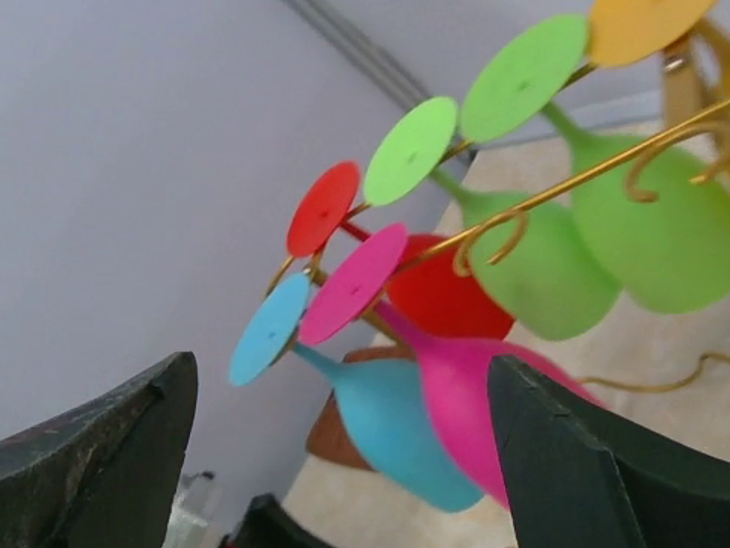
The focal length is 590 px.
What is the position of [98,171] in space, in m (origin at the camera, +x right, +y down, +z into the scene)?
(-0.352, -0.135, 0.775)

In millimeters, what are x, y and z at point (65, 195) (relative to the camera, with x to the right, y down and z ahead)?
(-386, -101, 756)

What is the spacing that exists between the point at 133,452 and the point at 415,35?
871mm

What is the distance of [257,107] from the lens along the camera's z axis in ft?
2.879

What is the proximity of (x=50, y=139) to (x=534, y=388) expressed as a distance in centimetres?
79.0

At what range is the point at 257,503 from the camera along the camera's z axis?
0.472 metres

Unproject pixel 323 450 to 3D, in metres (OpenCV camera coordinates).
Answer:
(-0.059, 0.251, 0.836)

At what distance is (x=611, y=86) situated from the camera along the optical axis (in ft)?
2.509

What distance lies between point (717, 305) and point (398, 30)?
0.596 m

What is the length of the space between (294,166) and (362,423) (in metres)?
0.619

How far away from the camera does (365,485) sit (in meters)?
0.743

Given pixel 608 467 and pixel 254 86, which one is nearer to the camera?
pixel 608 467

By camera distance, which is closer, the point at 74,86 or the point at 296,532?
the point at 296,532

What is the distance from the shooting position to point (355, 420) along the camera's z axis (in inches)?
14.08

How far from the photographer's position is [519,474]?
0.121m

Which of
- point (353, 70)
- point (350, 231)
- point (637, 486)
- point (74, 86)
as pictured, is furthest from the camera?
point (353, 70)

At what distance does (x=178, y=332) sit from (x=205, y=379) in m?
0.080

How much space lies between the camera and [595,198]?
320 millimetres

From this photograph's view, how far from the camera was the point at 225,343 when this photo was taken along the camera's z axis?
86.3 centimetres

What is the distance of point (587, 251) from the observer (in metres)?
0.354

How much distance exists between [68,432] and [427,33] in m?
0.865

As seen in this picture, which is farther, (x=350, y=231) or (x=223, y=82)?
(x=223, y=82)

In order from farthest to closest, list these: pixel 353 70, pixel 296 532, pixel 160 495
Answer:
1. pixel 353 70
2. pixel 296 532
3. pixel 160 495
